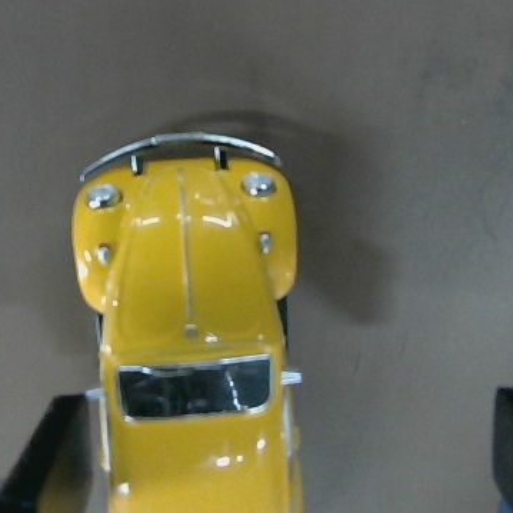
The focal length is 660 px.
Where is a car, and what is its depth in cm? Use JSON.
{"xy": [185, 233], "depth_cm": 13.5}
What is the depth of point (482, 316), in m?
0.174
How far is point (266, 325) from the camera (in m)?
0.131
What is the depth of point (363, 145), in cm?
15.8
